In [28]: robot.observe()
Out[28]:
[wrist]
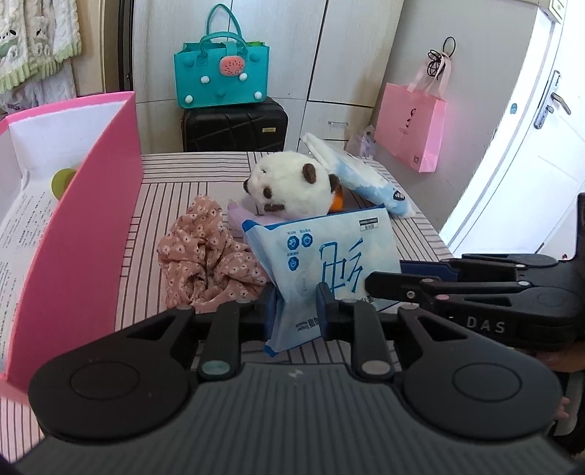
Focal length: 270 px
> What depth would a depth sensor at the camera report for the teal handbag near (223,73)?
Approx. 71.9cm.
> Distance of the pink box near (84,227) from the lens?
Approx. 13.3cm.
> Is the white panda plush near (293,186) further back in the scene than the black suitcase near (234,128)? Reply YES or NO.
NO.
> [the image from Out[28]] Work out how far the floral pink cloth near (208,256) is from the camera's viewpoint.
Approx. 19.2cm.
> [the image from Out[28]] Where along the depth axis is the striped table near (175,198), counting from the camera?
Approx. 28.5cm.
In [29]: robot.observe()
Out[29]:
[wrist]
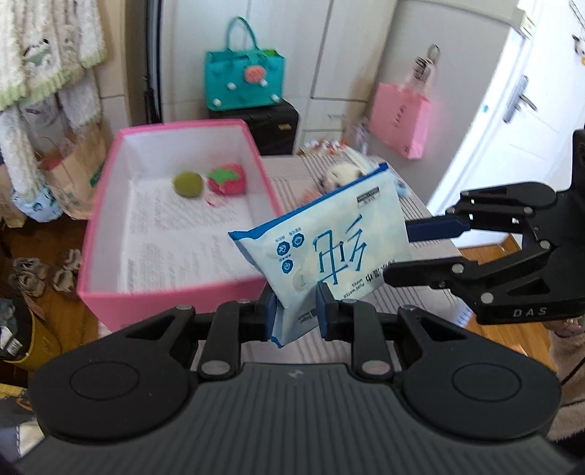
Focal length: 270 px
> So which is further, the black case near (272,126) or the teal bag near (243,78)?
The black case.
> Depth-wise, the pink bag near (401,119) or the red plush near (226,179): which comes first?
The red plush.
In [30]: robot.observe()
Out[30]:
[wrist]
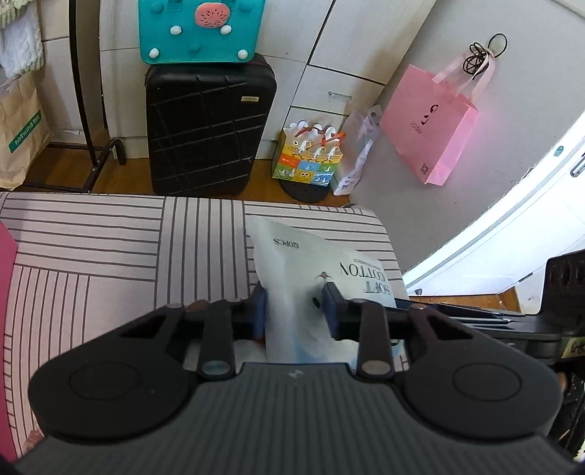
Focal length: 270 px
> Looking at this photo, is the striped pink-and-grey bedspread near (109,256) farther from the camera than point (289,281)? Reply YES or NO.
YES.
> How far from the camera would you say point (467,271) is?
Approx. 88.1cm.
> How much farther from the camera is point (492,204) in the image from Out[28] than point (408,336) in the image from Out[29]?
70.2cm.
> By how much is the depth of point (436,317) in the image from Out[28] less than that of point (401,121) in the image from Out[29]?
96.1cm.
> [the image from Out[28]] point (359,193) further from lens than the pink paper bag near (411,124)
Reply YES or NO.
NO.
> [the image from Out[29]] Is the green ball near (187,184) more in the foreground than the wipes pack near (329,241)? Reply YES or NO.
NO.
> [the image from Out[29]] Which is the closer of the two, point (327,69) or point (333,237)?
Point (333,237).
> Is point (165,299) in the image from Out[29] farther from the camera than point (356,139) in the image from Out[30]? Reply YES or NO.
NO.
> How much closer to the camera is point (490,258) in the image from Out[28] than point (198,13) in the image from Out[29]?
57.3cm.
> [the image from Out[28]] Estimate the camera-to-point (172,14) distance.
Approx. 65.5cm.
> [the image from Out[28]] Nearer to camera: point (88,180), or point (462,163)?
Point (88,180).
